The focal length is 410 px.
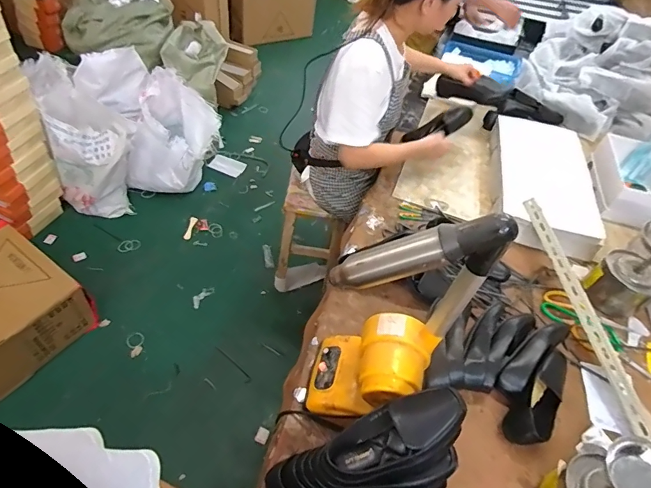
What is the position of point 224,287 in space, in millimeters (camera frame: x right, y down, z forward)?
(-459, 198, 1835)

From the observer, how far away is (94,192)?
6.233 ft

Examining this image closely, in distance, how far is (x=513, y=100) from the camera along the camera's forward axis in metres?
1.696

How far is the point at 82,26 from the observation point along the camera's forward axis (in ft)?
6.978

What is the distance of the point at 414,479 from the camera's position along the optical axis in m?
0.657

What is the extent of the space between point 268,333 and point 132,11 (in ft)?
6.256

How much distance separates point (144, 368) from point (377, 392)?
1.177 meters

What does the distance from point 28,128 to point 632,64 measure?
241.8cm

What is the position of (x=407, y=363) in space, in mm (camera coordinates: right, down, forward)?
(141, 211, 748)

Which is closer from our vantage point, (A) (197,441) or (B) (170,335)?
(A) (197,441)

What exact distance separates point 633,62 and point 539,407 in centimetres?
140.4

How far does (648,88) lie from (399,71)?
951 millimetres

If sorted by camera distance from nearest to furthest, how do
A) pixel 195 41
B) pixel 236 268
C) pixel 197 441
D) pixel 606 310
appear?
1. pixel 606 310
2. pixel 197 441
3. pixel 236 268
4. pixel 195 41

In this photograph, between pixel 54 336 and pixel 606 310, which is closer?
pixel 606 310

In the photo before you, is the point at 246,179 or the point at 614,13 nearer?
the point at 614,13

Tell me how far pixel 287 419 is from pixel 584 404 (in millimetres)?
631

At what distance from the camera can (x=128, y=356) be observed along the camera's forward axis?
157.1cm

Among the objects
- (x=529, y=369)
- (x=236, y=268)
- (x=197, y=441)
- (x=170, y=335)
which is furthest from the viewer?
(x=236, y=268)

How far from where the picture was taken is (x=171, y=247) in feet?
6.457

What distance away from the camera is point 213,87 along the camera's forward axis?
2.287 m

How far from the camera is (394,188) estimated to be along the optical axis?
130.3 centimetres

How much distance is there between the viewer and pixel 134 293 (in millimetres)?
1807

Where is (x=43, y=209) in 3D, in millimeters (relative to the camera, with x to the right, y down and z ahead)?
(-1394, -169, 1916)
